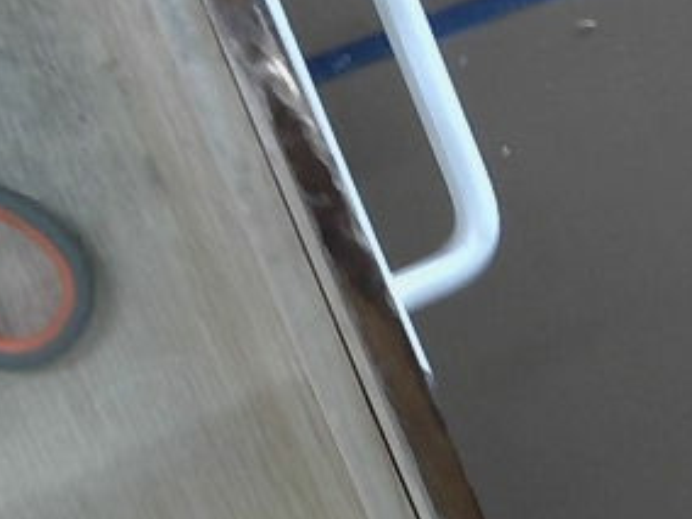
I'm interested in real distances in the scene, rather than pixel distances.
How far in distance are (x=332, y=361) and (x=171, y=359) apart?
4.6 centimetres

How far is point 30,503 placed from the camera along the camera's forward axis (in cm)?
28.8

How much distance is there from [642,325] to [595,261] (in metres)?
0.028

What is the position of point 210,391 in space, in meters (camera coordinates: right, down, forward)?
(-0.035, 0.034, 0.292)

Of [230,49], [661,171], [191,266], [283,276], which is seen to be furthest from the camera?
[661,171]

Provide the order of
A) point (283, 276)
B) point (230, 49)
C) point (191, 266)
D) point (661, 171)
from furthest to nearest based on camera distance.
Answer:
1. point (661, 171)
2. point (191, 266)
3. point (283, 276)
4. point (230, 49)

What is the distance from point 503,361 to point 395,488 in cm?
15.0

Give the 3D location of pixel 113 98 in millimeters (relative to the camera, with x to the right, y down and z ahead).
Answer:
(-59, -41, 285)

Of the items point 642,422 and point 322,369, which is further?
point 642,422

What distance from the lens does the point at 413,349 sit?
0.231 m

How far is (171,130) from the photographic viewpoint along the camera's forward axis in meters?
0.287

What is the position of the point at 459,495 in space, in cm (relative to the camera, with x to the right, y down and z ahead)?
(2.3, 4.9, 23.6)

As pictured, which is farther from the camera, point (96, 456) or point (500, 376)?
point (500, 376)

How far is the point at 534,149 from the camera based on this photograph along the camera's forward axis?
0.404 metres

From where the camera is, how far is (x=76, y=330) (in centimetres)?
28.3

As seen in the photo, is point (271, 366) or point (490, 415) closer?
point (271, 366)

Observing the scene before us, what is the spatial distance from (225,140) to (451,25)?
16.7 cm

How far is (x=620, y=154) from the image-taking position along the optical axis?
405mm

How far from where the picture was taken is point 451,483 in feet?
0.772

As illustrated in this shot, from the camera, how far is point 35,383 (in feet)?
0.940

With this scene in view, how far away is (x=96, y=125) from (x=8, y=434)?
82mm

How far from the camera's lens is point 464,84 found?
0.400m

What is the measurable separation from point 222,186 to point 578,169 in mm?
163
